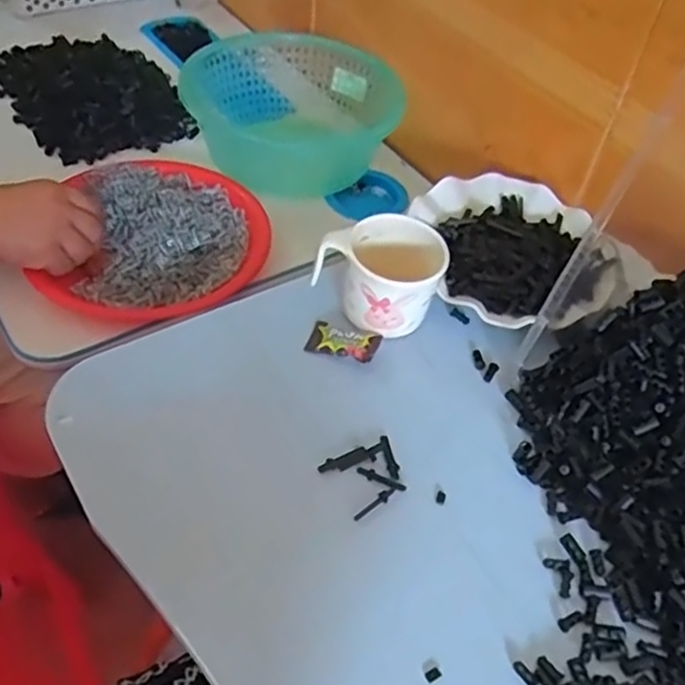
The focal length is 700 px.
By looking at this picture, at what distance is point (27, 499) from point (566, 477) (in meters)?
0.997

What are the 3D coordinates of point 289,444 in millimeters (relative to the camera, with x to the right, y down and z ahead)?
(-36, 70, 482)

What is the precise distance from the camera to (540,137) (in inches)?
26.42

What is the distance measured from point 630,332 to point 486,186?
8.83 inches

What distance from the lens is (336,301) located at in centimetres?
57.7

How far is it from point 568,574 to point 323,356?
0.752 feet

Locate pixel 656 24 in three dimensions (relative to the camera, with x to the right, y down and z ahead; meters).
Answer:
(0.239, -0.241, 0.531)

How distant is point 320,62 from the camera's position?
0.848 meters

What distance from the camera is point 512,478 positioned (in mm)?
489

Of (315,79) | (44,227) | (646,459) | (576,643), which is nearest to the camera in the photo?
(576,643)

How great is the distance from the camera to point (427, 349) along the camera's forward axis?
1.808 ft

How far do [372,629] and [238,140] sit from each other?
1.752 feet

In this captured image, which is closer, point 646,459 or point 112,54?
point 646,459

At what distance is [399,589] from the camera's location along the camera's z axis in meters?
0.429

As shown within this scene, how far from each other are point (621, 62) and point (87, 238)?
1.583ft

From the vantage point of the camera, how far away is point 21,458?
1000 mm

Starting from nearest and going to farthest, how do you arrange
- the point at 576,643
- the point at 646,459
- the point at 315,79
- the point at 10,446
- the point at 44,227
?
the point at 576,643
the point at 646,459
the point at 44,227
the point at 315,79
the point at 10,446

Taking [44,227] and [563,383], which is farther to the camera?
[44,227]

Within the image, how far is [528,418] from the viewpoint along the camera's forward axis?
1.691 ft

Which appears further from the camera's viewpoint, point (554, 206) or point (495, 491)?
point (554, 206)

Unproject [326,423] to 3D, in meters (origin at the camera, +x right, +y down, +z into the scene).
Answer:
(-0.011, 0.057, 0.496)

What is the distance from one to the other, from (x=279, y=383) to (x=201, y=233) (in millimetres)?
241

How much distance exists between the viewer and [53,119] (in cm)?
79.0
